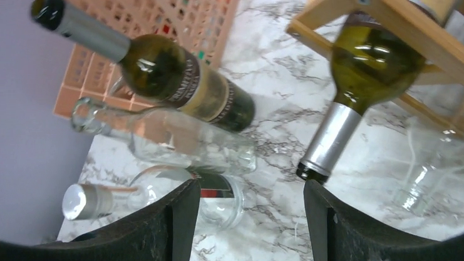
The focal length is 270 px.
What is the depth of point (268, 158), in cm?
42.1
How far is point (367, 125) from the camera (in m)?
0.36
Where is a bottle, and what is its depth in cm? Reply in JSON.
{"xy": [166, 75], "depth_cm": 28.0}
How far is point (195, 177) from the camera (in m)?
0.34
